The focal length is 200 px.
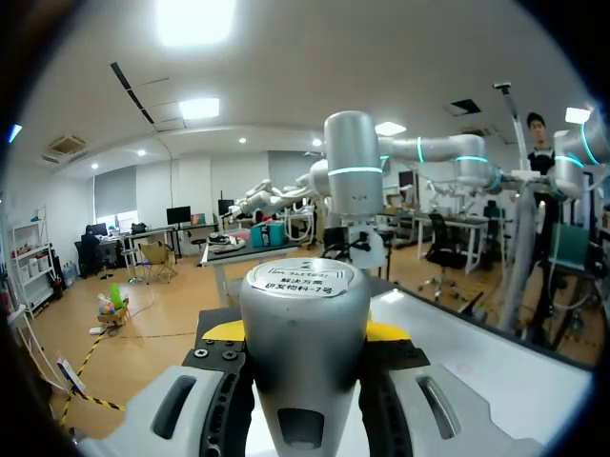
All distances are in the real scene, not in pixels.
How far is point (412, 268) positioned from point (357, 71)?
291.9 centimetres

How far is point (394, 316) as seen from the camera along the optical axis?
488 millimetres

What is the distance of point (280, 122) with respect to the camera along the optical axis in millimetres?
3374

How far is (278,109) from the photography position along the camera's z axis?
2.824m

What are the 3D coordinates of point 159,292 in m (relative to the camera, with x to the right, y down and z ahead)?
(-2.198, 0.834, 2.262)

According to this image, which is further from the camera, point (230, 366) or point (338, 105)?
point (338, 105)

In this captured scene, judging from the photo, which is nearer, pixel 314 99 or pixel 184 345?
pixel 184 345

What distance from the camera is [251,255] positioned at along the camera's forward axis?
4.393ft

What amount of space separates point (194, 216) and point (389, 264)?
4.104 meters

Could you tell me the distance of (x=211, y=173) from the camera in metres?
4.291

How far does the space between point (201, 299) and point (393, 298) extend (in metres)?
2.365

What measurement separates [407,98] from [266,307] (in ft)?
11.239

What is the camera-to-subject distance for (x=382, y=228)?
2.229 metres

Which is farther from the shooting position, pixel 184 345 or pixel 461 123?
pixel 461 123

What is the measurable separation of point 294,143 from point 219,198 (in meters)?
2.252

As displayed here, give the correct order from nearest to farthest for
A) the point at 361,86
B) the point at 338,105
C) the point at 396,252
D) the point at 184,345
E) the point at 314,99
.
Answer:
the point at 184,345 → the point at 361,86 → the point at 314,99 → the point at 338,105 → the point at 396,252

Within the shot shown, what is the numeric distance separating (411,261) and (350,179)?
11.205ft

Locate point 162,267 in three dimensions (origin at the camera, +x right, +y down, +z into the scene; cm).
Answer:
(-287.6, 61.1, 313.6)

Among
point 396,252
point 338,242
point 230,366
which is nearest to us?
point 230,366

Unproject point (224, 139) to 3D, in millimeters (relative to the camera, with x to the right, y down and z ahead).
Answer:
(-1790, -2016, 3604)

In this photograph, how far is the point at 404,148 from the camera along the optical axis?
2.131 ft

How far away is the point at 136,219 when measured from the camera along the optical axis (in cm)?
356.1

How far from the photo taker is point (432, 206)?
122.91 inches
